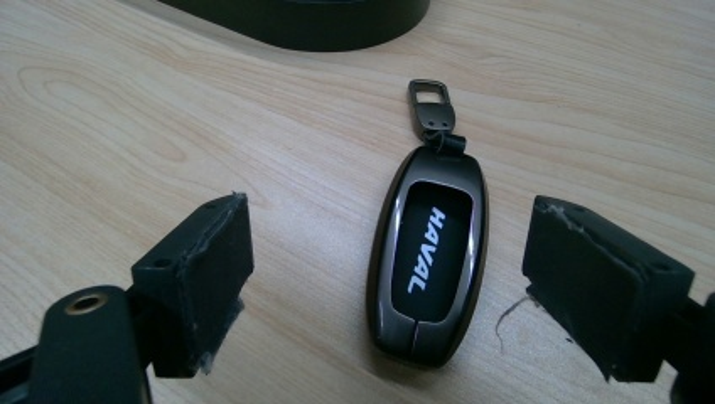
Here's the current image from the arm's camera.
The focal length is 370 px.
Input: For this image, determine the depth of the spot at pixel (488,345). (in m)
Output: 0.128 m
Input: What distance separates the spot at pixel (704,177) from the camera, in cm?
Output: 17.5 cm
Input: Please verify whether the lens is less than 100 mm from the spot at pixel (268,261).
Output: no
